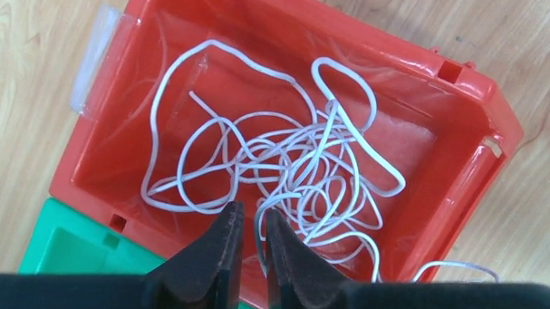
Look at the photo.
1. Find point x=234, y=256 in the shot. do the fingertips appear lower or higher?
higher
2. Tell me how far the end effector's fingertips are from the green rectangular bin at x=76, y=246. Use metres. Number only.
0.090
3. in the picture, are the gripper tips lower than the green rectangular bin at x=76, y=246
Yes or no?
no
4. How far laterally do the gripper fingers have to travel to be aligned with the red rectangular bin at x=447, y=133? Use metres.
0.100 right
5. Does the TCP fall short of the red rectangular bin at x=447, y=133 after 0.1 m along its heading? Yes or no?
no
